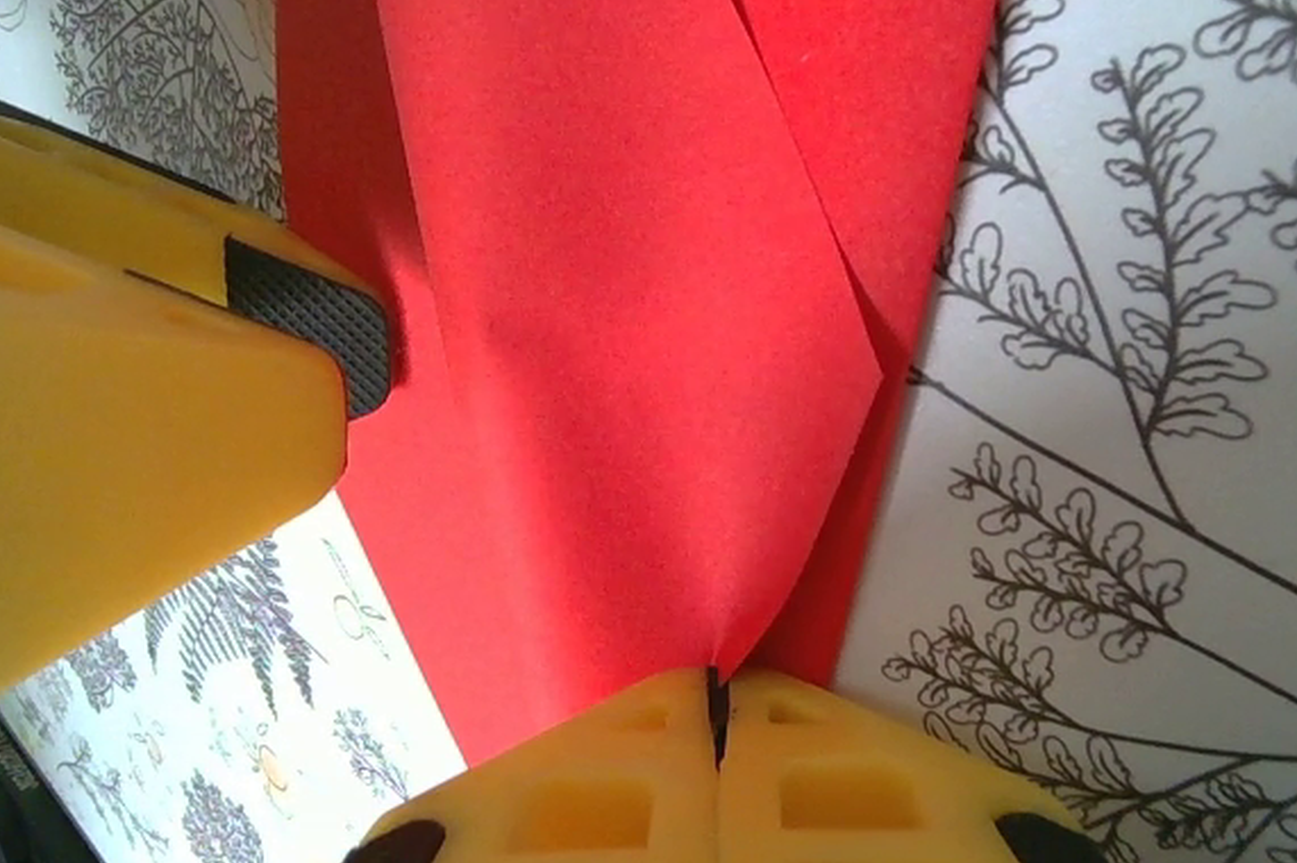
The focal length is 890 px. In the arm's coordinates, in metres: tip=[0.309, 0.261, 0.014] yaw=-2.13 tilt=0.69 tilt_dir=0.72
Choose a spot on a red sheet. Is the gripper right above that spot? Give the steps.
Red sheet: at (682, 60)
Going straight down, the gripper lands at: (734, 700)
Gap right in the picture ≈ 0.001 m
Gap up in the picture ≈ 0.064 m
Picture right, in the arm's axes = (cos(yaw), sin(yaw)) = (cos(-2.13), sin(-2.13)) = (-0.531, -0.848)
Picture up, in the arm's axes = (-sin(yaw), cos(yaw)) = (0.848, -0.531)
Move = gap right * picture right + gap up * picture up = 0.001 * (-0.531, -0.848) + 0.064 * (0.848, -0.531) = (0.054, -0.035) m
Goal = tip + move = (0.309, 0.261) + (0.054, -0.035) = (0.363, 0.226) m
Length of the move = sqrt(0.054^2 + (-0.035)^2) = 0.064 m
Lined up (within 0.02 m)? 0.064 >= 0.02, so no
